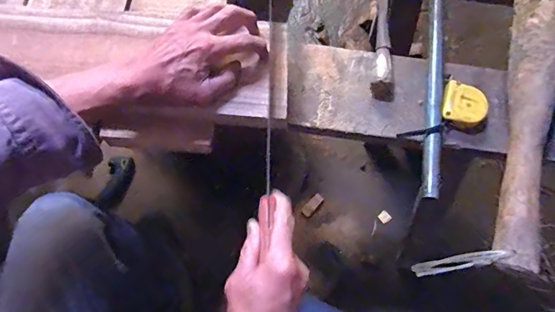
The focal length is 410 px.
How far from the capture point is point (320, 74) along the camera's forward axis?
58.3 centimetres

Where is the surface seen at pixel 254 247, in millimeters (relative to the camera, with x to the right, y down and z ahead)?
(-23, 91, 409)

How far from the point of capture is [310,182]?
102.3cm

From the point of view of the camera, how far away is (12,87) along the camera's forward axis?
34.4 cm

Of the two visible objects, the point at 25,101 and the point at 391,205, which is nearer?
the point at 25,101

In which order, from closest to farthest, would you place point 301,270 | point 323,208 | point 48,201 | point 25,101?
1. point 25,101
2. point 301,270
3. point 48,201
4. point 323,208

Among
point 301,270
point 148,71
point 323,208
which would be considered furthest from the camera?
point 323,208

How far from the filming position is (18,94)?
0.34 m

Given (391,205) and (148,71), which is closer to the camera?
(148,71)

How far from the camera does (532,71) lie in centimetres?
53.7

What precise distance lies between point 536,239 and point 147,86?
0.46 metres

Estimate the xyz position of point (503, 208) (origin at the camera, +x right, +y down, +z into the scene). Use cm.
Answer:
(26.5, 6.1, 49.1)

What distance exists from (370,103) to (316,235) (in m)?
0.48

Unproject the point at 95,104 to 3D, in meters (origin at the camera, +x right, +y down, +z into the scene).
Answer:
(-0.179, -0.051, 0.397)

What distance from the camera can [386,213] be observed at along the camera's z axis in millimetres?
998

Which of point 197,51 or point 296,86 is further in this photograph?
point 296,86

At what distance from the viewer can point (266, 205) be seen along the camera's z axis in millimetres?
418

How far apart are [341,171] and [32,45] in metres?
0.74

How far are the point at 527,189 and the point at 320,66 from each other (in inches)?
11.91

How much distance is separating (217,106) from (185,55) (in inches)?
2.68

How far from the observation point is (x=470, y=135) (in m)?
0.57

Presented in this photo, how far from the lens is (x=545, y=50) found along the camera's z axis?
537 mm

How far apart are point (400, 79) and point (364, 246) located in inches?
19.31
